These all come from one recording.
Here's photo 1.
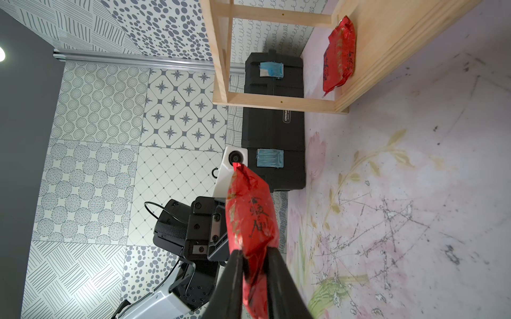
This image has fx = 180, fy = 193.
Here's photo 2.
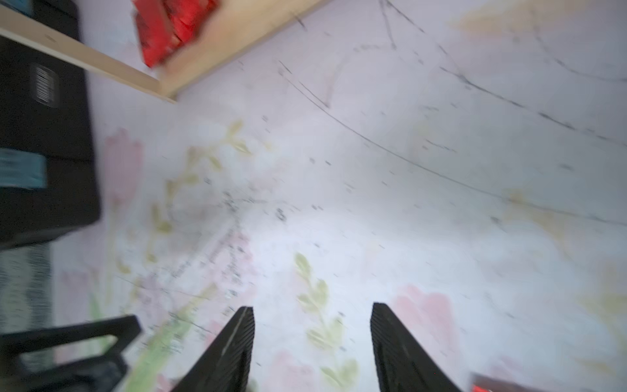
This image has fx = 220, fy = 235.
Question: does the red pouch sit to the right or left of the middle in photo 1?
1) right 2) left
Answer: 1

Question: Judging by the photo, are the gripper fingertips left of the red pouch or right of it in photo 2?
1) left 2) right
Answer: 2

